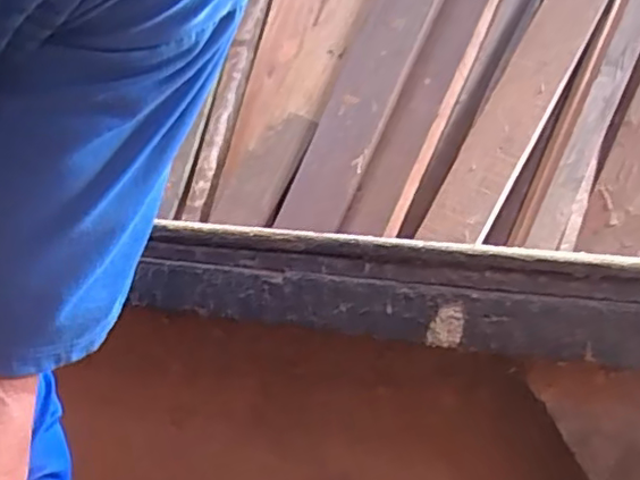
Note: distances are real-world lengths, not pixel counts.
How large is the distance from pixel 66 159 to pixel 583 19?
1.228m

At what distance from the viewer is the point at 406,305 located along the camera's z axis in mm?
568

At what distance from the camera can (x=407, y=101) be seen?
4.417ft

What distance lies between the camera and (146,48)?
0.272 m

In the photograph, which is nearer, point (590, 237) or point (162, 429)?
point (162, 429)

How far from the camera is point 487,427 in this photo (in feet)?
2.101

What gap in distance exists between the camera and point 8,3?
0.236 meters

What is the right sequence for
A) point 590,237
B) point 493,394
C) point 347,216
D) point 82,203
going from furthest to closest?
point 347,216
point 590,237
point 493,394
point 82,203

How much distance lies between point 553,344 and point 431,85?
0.888 m

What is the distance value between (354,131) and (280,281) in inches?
32.33

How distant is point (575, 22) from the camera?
4.213 feet

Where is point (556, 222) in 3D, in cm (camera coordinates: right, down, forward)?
(42.5, -3.0, 121.5)

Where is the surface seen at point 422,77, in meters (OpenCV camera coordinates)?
(0.202, -0.319, 1.342)

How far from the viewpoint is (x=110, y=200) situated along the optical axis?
0.304 metres

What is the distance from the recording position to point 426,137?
4.302 feet

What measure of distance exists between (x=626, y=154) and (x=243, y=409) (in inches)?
33.20

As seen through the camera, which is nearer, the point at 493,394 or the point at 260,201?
the point at 493,394

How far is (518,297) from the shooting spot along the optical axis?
1.787ft

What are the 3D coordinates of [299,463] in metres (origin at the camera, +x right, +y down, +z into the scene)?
(-0.023, 0.247, 0.739)

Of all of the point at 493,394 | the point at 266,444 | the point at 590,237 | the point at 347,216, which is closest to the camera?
the point at 493,394

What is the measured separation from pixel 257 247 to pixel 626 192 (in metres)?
0.835

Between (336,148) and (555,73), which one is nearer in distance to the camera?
(555,73)

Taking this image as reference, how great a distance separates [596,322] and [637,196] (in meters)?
0.755
